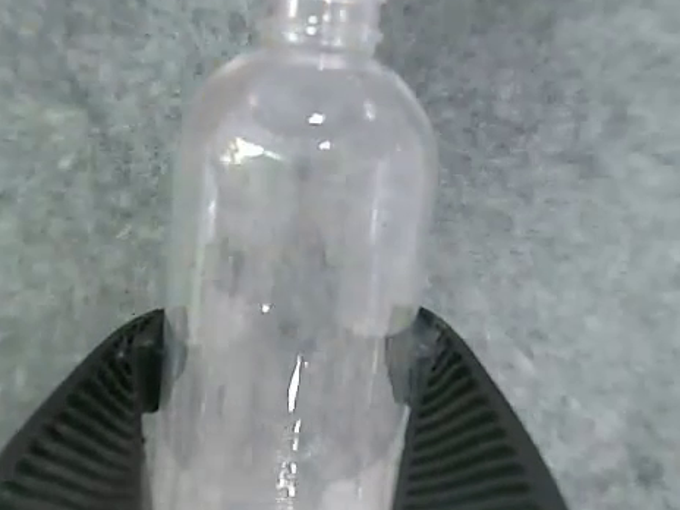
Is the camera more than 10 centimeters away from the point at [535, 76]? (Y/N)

Y

